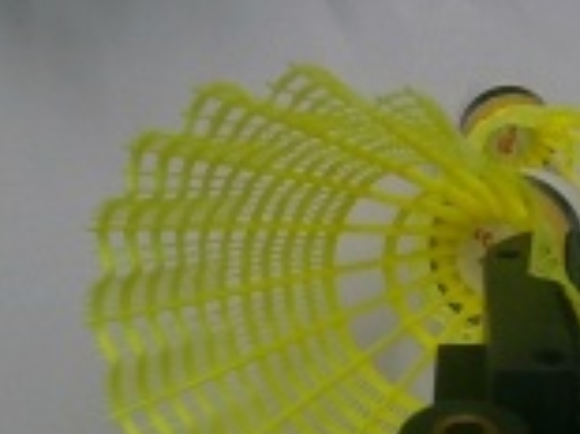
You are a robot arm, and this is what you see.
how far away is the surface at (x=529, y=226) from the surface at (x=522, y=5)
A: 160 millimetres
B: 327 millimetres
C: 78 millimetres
A
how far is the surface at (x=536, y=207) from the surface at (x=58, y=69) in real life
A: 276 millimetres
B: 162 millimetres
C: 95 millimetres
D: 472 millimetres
B
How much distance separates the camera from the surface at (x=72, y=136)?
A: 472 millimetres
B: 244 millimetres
B
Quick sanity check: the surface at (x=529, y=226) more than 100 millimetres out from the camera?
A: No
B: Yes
B
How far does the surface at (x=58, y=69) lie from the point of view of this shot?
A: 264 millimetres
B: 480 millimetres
A
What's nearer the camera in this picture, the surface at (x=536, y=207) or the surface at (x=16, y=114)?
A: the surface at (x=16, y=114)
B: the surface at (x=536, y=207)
B
